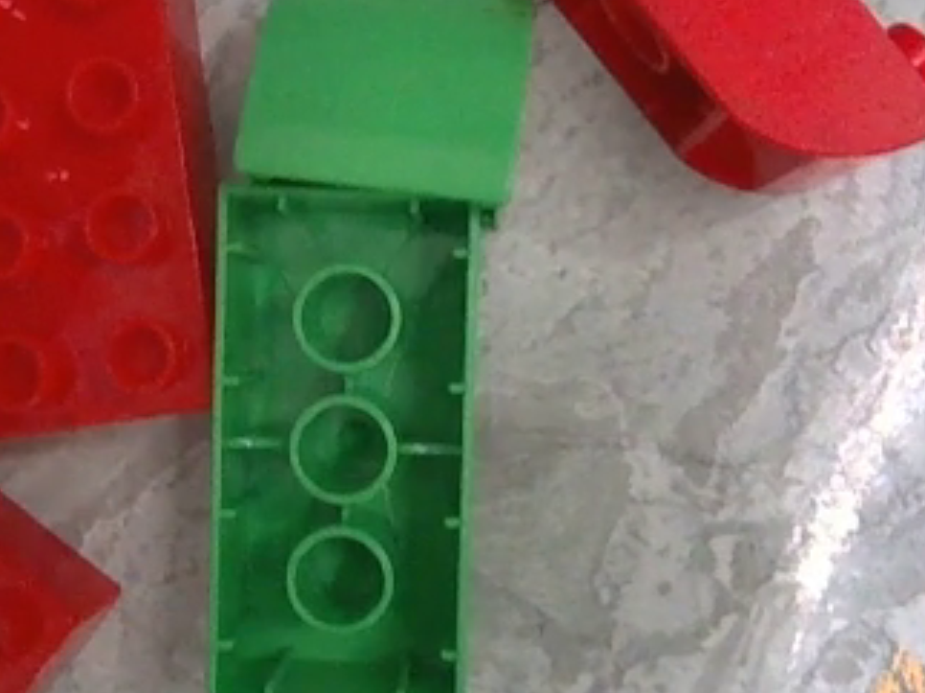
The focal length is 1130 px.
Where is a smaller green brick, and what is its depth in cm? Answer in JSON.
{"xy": [389, 93], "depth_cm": 13.1}
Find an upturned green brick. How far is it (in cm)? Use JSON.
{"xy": [343, 487], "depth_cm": 14.1}
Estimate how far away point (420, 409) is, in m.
0.146
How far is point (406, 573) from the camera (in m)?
0.148
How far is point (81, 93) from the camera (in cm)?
14.0
